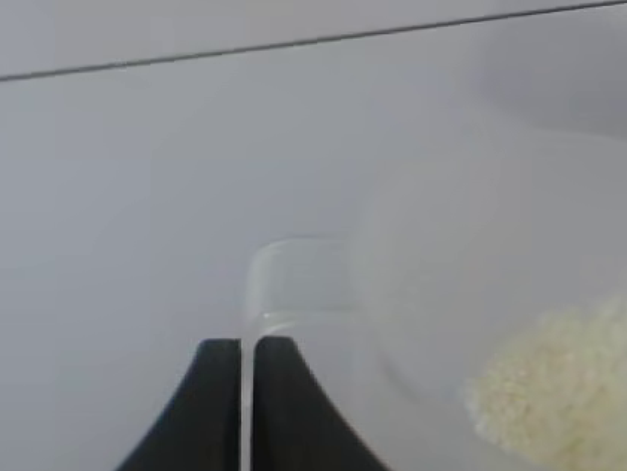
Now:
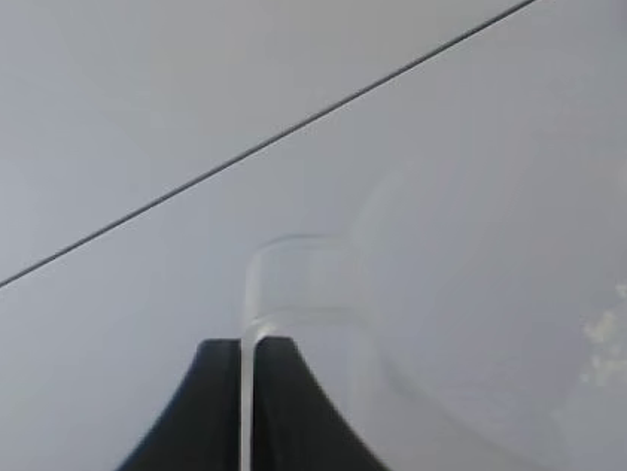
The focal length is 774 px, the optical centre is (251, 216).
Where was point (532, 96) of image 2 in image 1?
[375, 115]
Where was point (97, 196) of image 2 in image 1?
out of view
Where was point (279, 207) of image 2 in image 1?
[106, 130]
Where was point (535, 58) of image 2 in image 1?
[389, 83]
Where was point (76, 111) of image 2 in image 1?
out of view
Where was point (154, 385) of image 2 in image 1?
out of view
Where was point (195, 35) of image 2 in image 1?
out of view
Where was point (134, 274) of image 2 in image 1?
out of view
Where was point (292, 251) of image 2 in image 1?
[104, 177]
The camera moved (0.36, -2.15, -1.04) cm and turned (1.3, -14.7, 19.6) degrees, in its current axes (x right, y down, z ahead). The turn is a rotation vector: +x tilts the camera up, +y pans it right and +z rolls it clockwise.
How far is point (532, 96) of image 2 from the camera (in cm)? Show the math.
Same point in image 1: (375, 115)
Lens distortion: small
With the camera's turn undone = (375, 115) rotated by (-1.3, 14.7, -19.6) degrees = (545, 53)
Parallax in y = 53 − 96 = -43 px
Pixels from centre = 53 − 216 = -163 px
Depth = (focal length × move down − pixels from centre × move ahead) / parallax = (774 × (-2.15) − (-163) × (-1.04)) / (-43) = (-1664.1 − 169.52) / (-43) = -1833.62 / (-43) = 42.6 cm
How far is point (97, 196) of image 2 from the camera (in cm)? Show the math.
Same point in image 1: out of view, so can't triangulate
Depth by eye ≈ 46.5 cm
